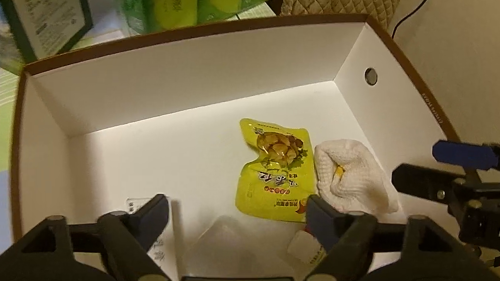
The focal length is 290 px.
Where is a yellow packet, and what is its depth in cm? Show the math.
Location: (276, 185)
Endpoints: (243, 168), (314, 172)
Apparent size = sqrt((314 - 243)^2 + (172 - 168)^2) = 71 px
True size ≈ 7.3 cm
Distance = focal length * true size / apparent size = 290 * 7.3 / 71 = 29.8 cm
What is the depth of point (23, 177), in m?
0.151
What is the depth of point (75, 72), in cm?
20.8
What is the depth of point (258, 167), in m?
0.281
